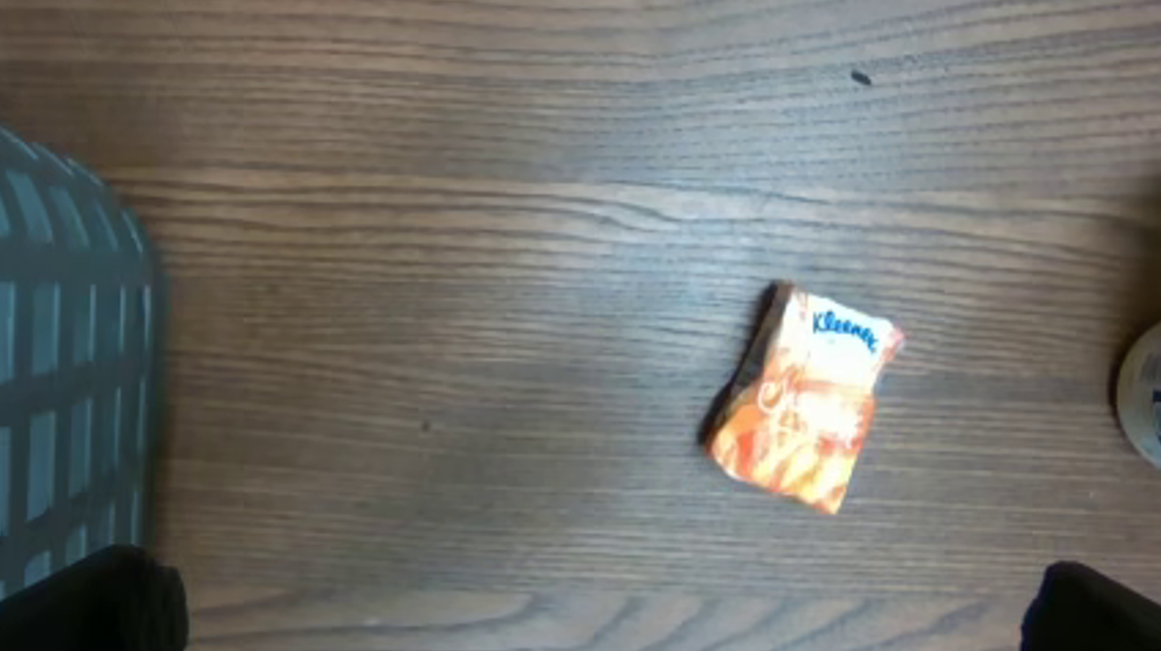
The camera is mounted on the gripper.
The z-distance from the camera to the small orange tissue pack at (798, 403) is 32.3cm.
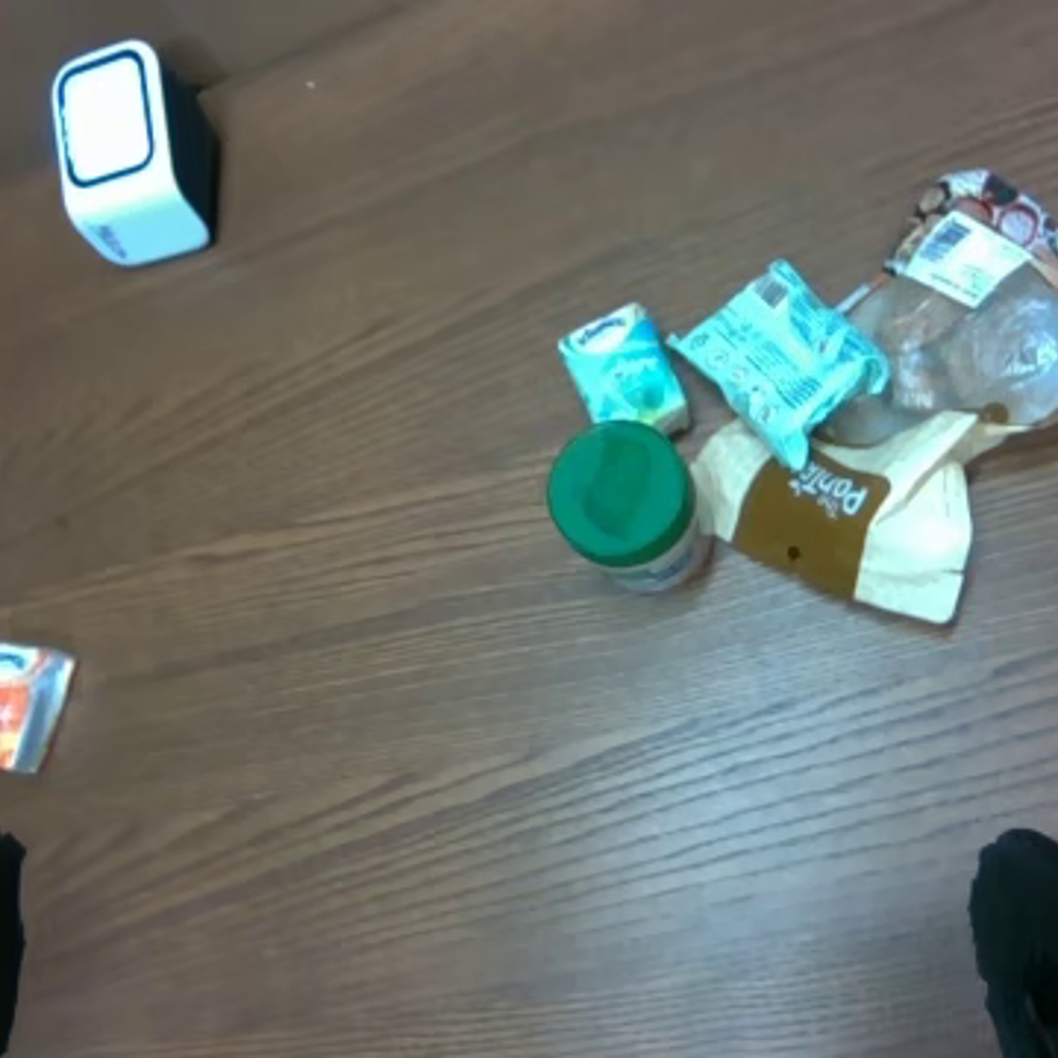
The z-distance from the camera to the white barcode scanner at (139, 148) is 63.2cm.
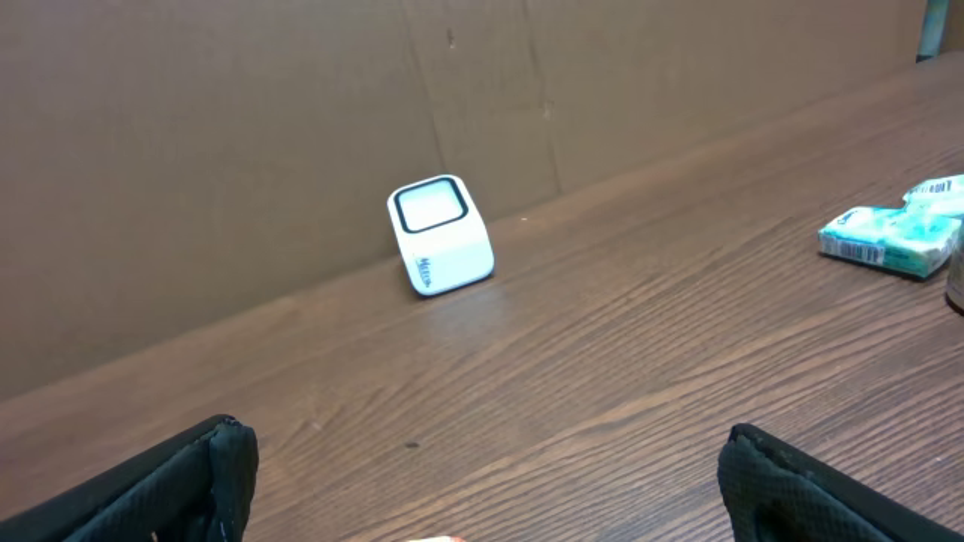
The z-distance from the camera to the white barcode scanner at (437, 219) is 51.4cm.
